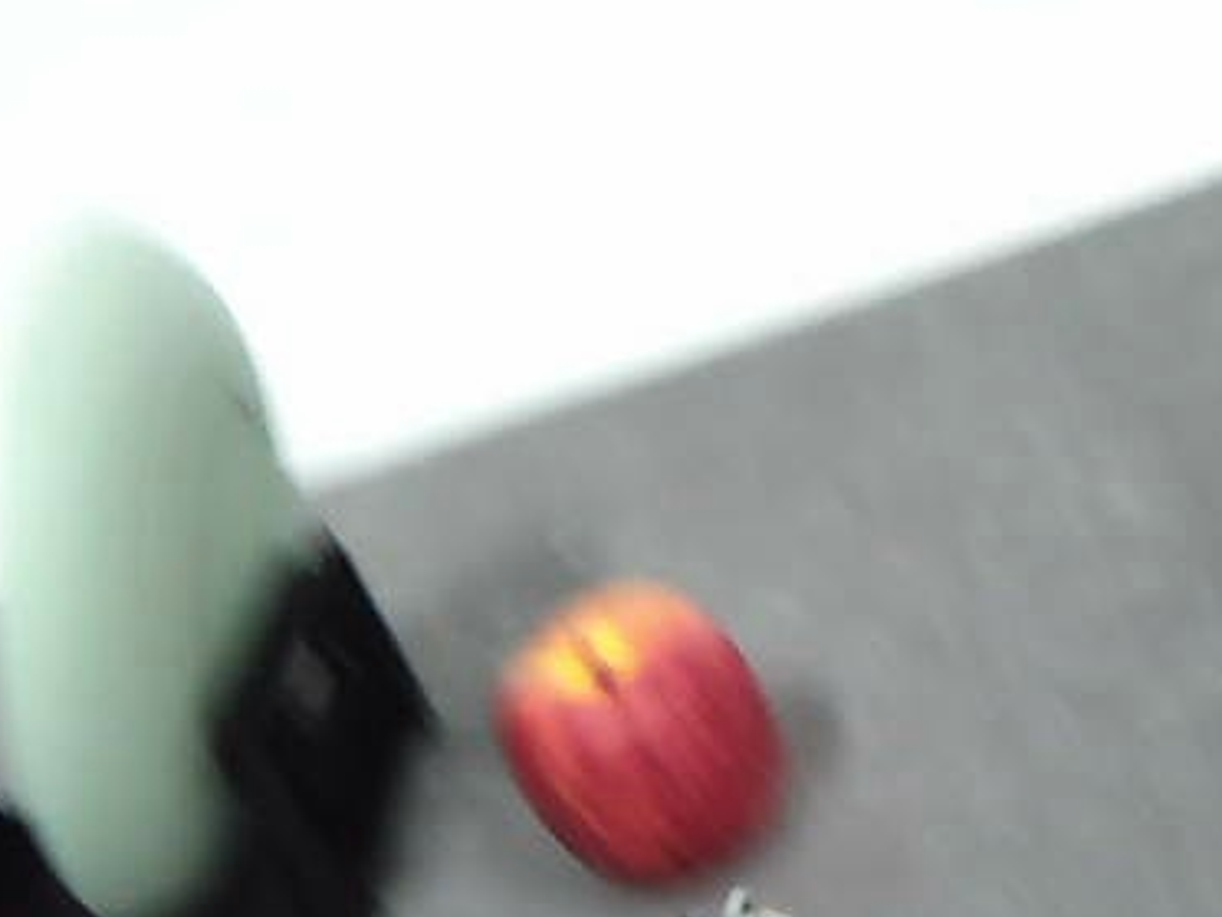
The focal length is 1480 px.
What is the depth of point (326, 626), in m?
0.473
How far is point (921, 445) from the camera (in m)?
0.595
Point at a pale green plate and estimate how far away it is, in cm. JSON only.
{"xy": [129, 576], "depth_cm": 37.1}
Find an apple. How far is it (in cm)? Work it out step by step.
Location: (642, 731)
Edge pixels: (537, 809), (750, 666)
Span in pixels = sqrt((750 - 537)^2 + (809 - 666)^2) = 257 px
Physical span ≈ 6.8 cm
Distance from the camera = focal length * physical span / span in pixels = 1480 * 6.8 / 257 = 39.2 cm
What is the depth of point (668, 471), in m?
0.658
